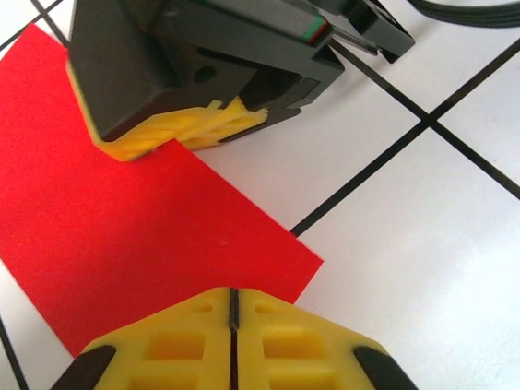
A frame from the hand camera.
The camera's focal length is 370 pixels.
How far off are the gripper fingertips from the red paper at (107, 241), in cm? A rough figure will do. Number only.
7
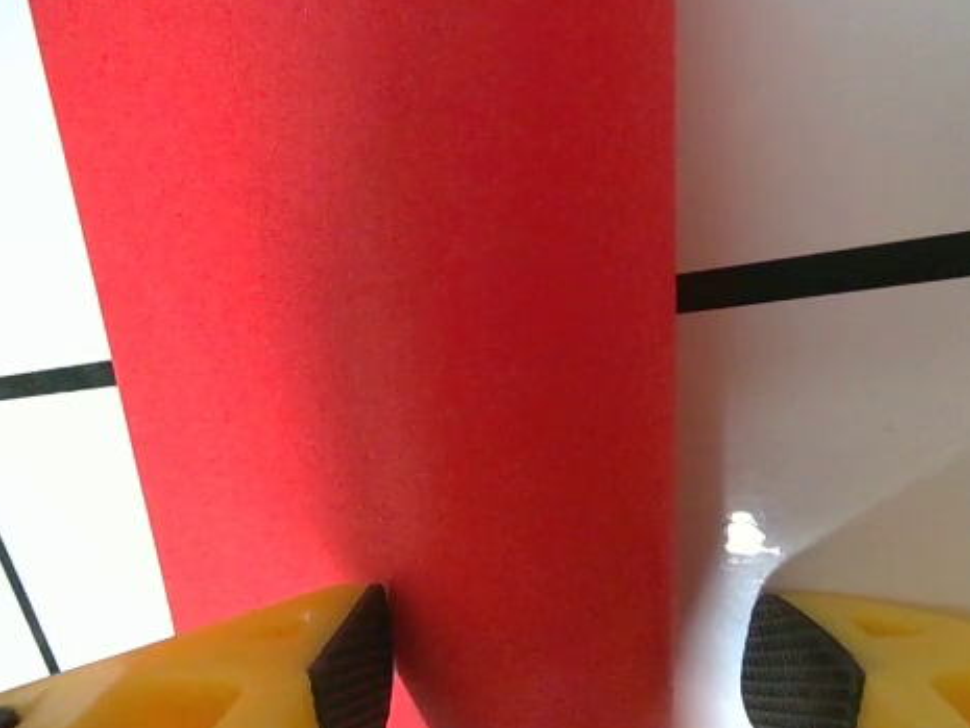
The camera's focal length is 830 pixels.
How far off are the gripper fingertips from the red sheet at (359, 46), in cm? A rough figure will do. Number only.
7
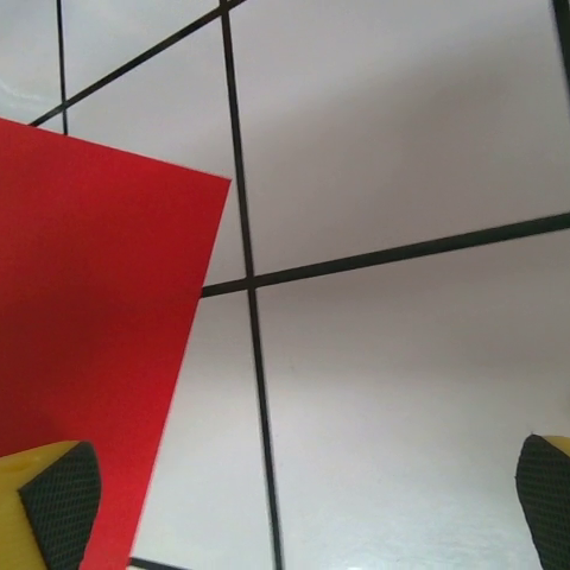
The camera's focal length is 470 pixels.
How far off are the gripper fingertips from the red paper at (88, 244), in cm? A rough figure will do. Number only.
16
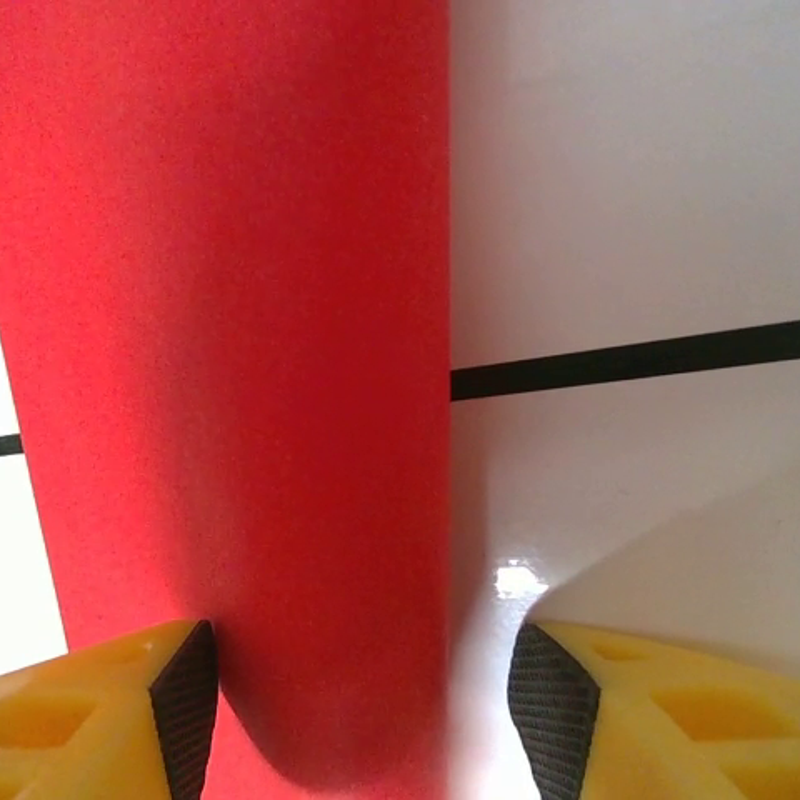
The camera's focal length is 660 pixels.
How far off are the gripper fingertips from the red sheet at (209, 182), in cm? A rough figure will do. Number only.
7
